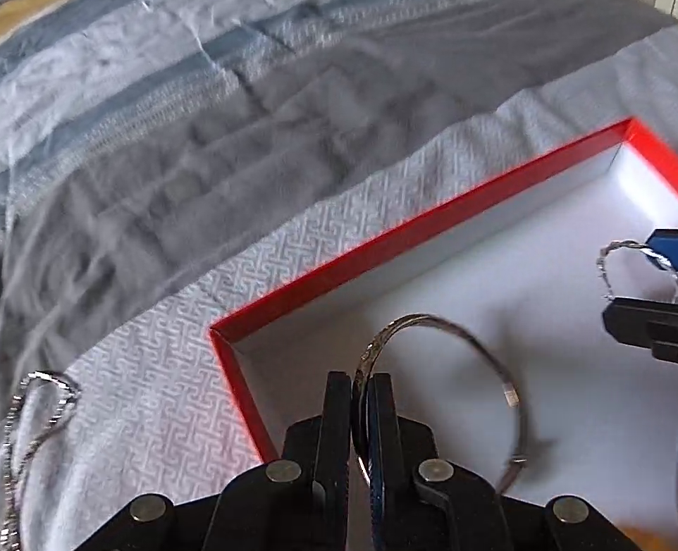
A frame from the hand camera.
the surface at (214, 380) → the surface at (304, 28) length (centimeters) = 31.2
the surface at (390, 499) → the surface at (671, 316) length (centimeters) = 10.9
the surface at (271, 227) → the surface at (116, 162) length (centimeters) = 14.7
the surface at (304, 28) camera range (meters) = 0.340
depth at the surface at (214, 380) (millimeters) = 170
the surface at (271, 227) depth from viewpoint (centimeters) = 20.8
